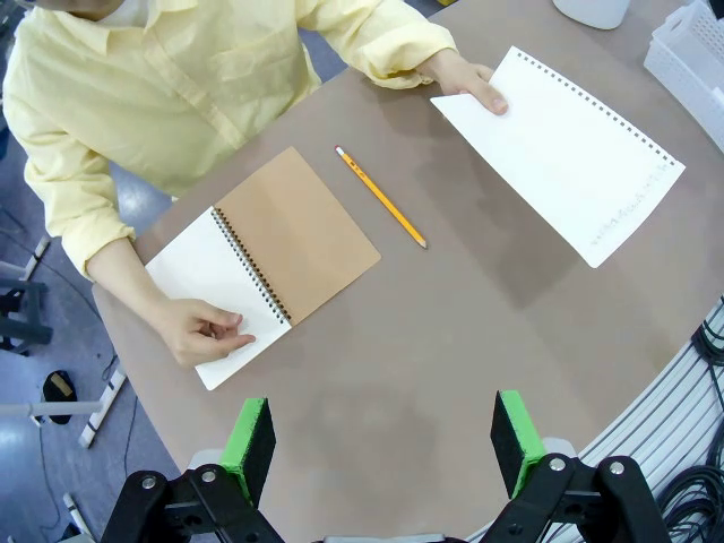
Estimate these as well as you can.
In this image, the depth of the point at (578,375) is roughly 17 inches.
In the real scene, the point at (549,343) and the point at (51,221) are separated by 27 inches, point to point.
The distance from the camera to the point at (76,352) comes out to 61 inches.
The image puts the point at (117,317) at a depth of 22 inches.
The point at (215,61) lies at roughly 18 inches from the camera.
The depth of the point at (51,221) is 19 inches.
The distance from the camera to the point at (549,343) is 17 inches.
